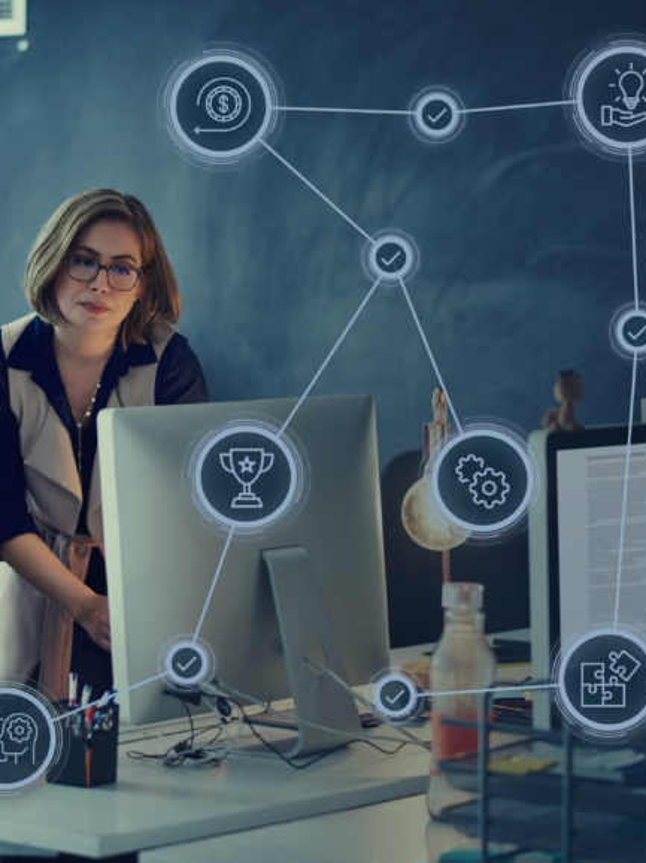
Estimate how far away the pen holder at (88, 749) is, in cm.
368.0
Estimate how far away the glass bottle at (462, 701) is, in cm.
349.9
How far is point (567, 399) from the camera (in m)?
3.575
